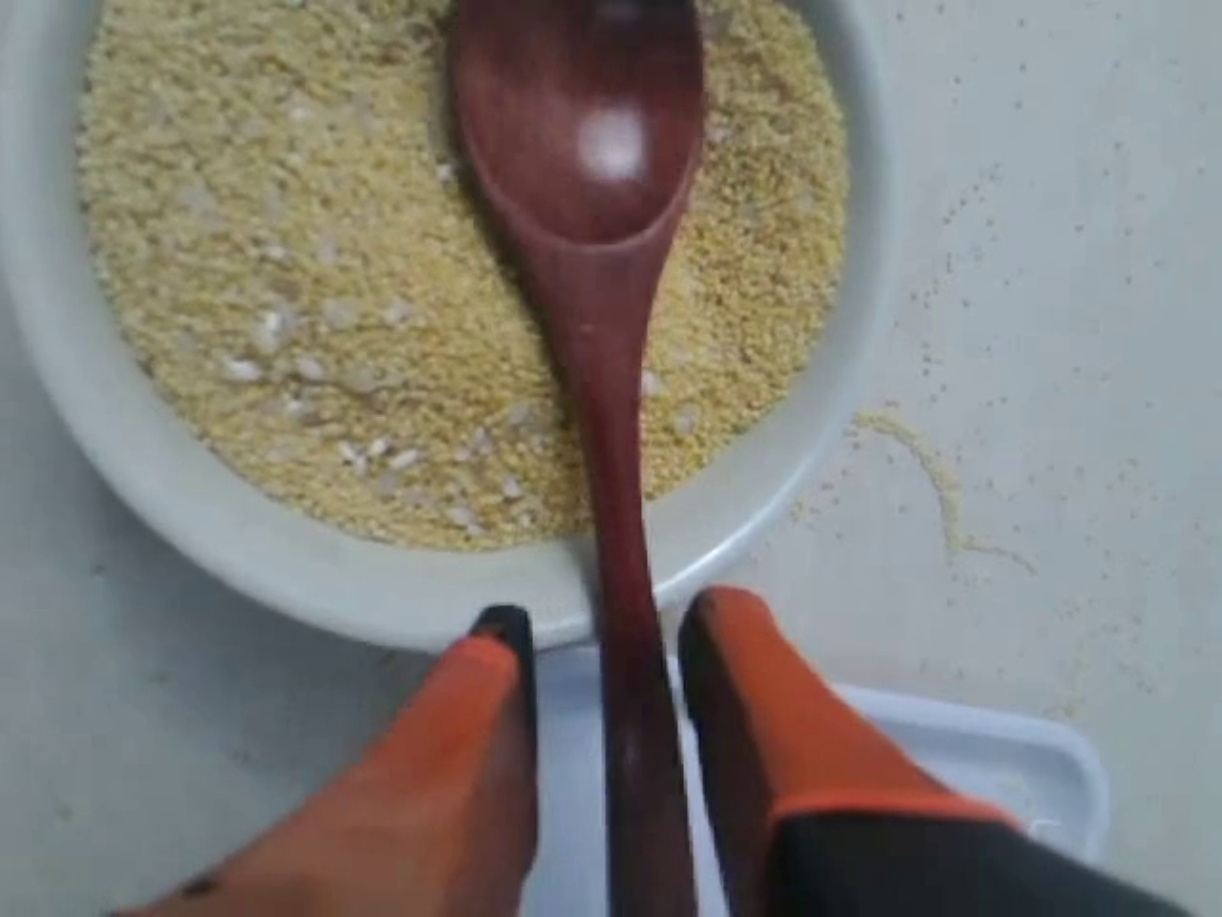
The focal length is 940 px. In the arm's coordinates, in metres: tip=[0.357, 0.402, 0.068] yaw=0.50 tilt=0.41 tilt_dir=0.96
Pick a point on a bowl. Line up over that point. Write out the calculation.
Bowl: at (379, 593)
Where the gripper would land: (584, 644)
Offset right in the image: about -0.026 m
Offset up in the image: about 0.006 m
Image right, in the arm's axes = (cos(yaw), sin(yaw)) = (cos(0.50), sin(0.50)) = (0.878, 0.479)
Image up, in the arm's axes = (-sin(yaw), cos(yaw)) = (-0.479, 0.878)
Move = offset right * image right + offset up * image up = -0.026 * (0.878, 0.479) + 0.006 * (-0.479, 0.878) = (-0.026, -0.007) m
New position = tip + move = (0.357, 0.402) + (-0.026, -0.007) = (0.331, 0.395) m
Length of the move = sqrt((-0.026)^2 + (-0.007)^2) = 0.027 m
Lined up already (within 0.02 m)? 0.027 >= 0.02, so no
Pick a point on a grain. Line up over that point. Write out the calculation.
Grain: at (312, 295)
Where the gripper would land: (584, 644)
Offset right in the image: about -0.033 m
Offset up in the image: about 0.048 m
Image right, in the arm's axes = (cos(yaw), sin(yaw)) = (cos(0.50), sin(0.50)) = (0.878, 0.479)
Image up, in the arm's axes = (-sin(yaw), cos(yaw)) = (-0.479, 0.878)
Move = offset right * image right + offset up * image up = -0.033 * (0.878, 0.479) + 0.048 * (-0.479, 0.878) = (-0.052, 0.026) m
New position = tip + move = (0.357, 0.402) + (-0.052, 0.026) = (0.305, 0.428) m
Length of the move = sqrt((-0.052)^2 + 0.026^2) = 0.058 m
Lined up already (within 0.02 m)? 0.058 >= 0.02, so no
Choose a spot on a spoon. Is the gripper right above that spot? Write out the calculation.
Spoon: at (579, 94)
Where the gripper would land: (584, 644)
Offset right in the image: about 0.005 m
Offset up in the image: about 0.077 m
Image right, in the arm's axes = (cos(yaw), sin(yaw)) = (cos(0.50), sin(0.50)) = (0.878, 0.479)
Image up, in the arm's axes = (-sin(yaw), cos(yaw)) = (-0.479, 0.878)
Move = offset right * image right + offset up * image up = 0.005 * (0.878, 0.479) + 0.077 * (-0.479, 0.878) = (-0.032, 0.070) m
New position = tip + move = (0.357, 0.402) + (-0.032, 0.070) = (0.325, 0.472) m
Length of the move = sqrt((-0.032)^2 + 0.070^2) = 0.077 m
Lined up (within 0.02 m)? 0.077 >= 0.02, so no
